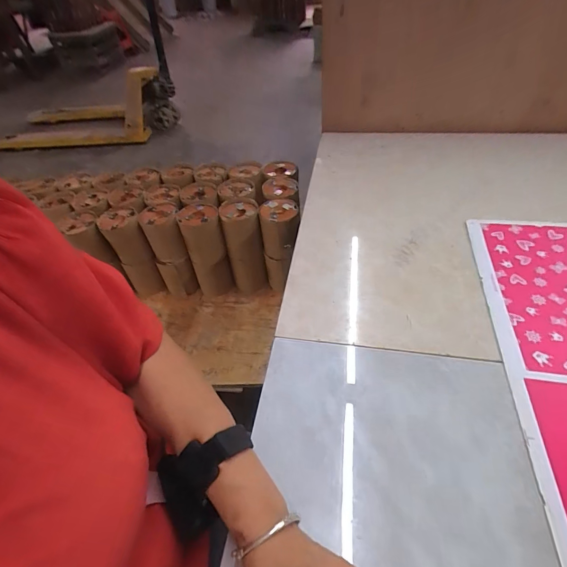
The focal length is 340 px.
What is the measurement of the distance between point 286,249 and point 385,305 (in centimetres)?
33.0

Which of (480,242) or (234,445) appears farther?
(480,242)

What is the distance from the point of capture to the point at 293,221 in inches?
27.93

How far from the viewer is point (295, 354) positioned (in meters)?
0.42

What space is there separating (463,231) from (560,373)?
0.26m

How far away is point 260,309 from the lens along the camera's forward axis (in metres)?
0.81

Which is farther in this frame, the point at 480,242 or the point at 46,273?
the point at 480,242

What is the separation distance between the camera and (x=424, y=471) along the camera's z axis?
0.32 m

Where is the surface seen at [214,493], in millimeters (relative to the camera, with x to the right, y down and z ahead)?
(-55, 167, 270)

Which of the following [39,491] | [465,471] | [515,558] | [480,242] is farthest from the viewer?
[480,242]

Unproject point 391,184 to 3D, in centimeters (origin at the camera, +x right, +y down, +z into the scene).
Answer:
(20.9, -19.2, 66.2)

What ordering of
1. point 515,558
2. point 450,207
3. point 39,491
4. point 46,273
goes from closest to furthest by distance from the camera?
point 39,491 < point 46,273 < point 515,558 < point 450,207

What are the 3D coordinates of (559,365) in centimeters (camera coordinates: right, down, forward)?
(31.1, 9.2, 38.4)

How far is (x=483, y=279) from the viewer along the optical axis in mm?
478

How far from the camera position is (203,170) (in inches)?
34.66

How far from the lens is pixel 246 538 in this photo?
0.25 meters

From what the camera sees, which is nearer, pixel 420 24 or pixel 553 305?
pixel 553 305

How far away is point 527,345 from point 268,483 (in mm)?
338

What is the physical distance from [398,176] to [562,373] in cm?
44.4

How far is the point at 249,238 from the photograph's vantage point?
2.452 feet

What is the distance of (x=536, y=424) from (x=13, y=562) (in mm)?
421

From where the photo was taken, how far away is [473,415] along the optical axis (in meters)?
0.35

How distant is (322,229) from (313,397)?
324 mm
